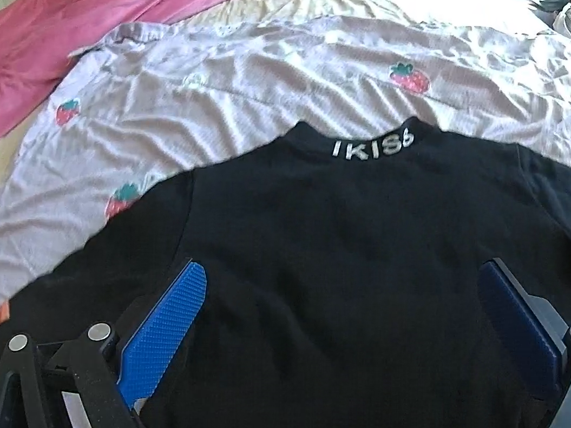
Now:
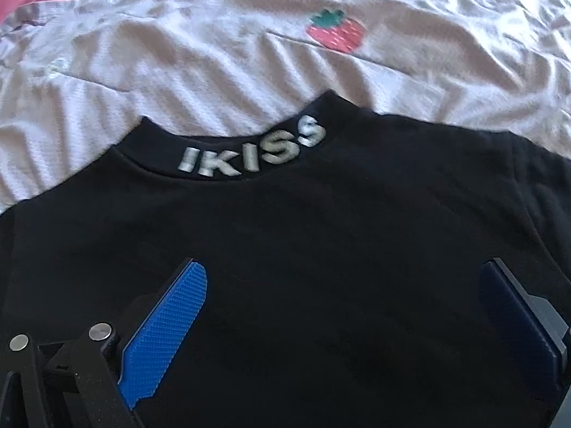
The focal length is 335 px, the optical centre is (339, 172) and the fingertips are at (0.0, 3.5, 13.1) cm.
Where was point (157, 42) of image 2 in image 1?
[288, 73]
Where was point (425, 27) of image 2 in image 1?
[466, 79]
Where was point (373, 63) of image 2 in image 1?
[435, 101]
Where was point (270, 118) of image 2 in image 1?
[377, 130]
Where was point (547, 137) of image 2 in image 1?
[543, 148]
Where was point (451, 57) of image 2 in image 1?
[483, 98]
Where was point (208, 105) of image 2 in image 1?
[335, 119]
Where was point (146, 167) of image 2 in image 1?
[308, 150]
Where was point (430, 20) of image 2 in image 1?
[469, 74]
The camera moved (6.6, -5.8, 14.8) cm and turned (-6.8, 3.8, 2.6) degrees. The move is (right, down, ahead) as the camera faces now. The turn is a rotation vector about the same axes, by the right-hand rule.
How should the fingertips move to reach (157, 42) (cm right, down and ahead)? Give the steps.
Match in image 1: (288, 73)
Lens distortion: too large to triangulate
Depth by eye ~ 26.3 cm
Right of the camera ~ -17.0 cm
Down from the camera ~ -12.2 cm
Offset = (right, down, depth) - fingertips = (-17.0, -12.2, 26.3) - (0.0, 3.5, 13.1) = (-17.0, -15.7, 13.2) cm
Between the fingers? no
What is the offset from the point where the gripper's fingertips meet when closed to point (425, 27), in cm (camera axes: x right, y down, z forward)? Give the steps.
Match in image 1: (466, 79)
Lens distortion: too large to triangulate
Depth by eye ~ 28.4 cm
Right of the camera ~ 8.0 cm
Down from the camera ~ -13.5 cm
Offset = (right, down, depth) - fingertips = (8.0, -13.5, 28.4) - (0.0, 3.5, 13.1) = (8.0, -17.0, 15.3) cm
Between the fingers? no
